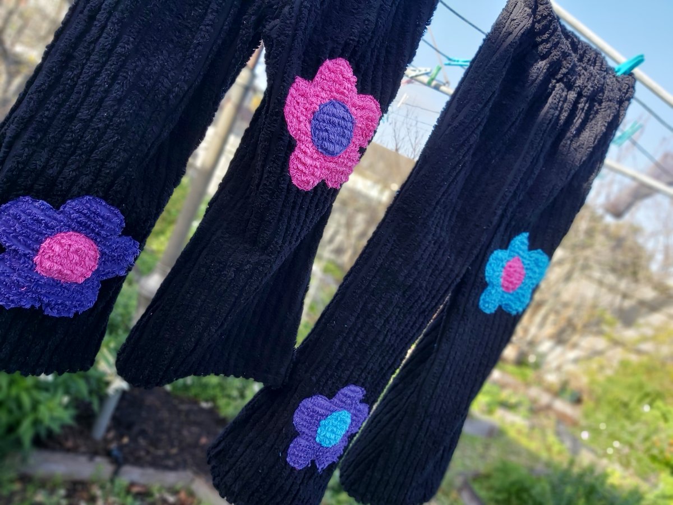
What's the depth of the pink center of purple flower at x=67, y=257 in this frame? Measure in centimetres. 68.3 cm
I want to know how far the pink center of purple flower at x=67, y=257 is from the crochet flower applique at x=328, y=125. Measure in centimetres. 28.3 cm
Compute the depth of the purple crochet flower at x=326, y=427 in camera coordinates. Measure in centimetres. 82.3 cm
Is the crochet flower applique at x=328, y=125 out past 40 cm from the camera? Reply YES or NO. YES
How much more distant than the blue center of pink flower at x=332, y=128 is the point at x=613, y=97? Measure in centimetres. 13.6 cm
what depth is the point at x=529, y=44 at
Measure in centimetres. 83.4 cm
Give the depth of the point at x=161, y=193 relative to the camera. Measure in centimetres. 72.9 cm
